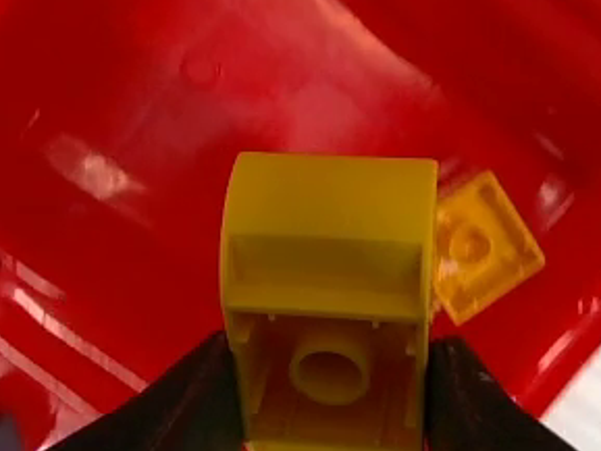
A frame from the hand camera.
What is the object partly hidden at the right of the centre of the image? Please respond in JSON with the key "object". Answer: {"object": "yellow toy brick"}
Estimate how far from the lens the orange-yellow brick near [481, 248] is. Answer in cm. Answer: 22.7 cm
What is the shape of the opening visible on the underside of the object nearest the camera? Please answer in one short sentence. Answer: The opening of the tube on its underside is round.
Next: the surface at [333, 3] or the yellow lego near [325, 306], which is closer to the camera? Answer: the yellow lego near [325, 306]
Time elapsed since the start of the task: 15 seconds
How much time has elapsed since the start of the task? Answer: 15 seconds
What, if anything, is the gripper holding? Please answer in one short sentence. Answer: The gripper is holding a yellow toy brick.
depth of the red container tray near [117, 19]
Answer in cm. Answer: 23.8 cm
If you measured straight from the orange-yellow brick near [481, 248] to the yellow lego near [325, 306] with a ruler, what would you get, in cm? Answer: 11.7 cm
